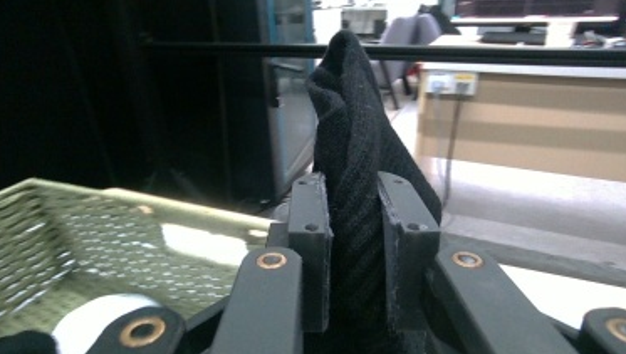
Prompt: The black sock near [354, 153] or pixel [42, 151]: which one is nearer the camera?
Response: The black sock near [354, 153].

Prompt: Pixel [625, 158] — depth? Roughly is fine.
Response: 1.19 m.

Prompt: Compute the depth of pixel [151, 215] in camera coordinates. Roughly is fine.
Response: 0.29 m.

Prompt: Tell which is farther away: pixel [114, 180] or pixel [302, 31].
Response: Pixel [302, 31].

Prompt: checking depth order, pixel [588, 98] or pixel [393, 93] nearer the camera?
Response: Pixel [588, 98].

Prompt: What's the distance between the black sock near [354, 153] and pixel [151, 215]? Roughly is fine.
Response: 0.24 m.

